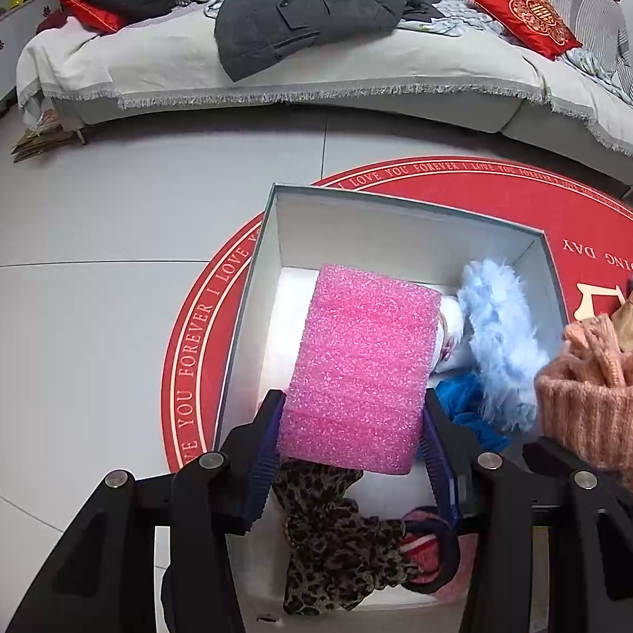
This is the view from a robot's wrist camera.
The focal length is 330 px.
Q: Would the centre of the photo get closer to the light blue fluffy cloth near [508, 355] if the light blue fluffy cloth near [508, 355] were nudged slightly leftward?
A: Yes
Q: With left and right reversed by mistake, which of the pink foam block near [353, 411] or the orange knitted hat near [612, 406] would be picked as 'the one on the right'?
A: The pink foam block
Q: To increase the gap between the orange knitted hat near [612, 406] and the pink foam block near [353, 411] by moving only the orange knitted hat near [612, 406], do I sweep it right or left in the image?
A: Right
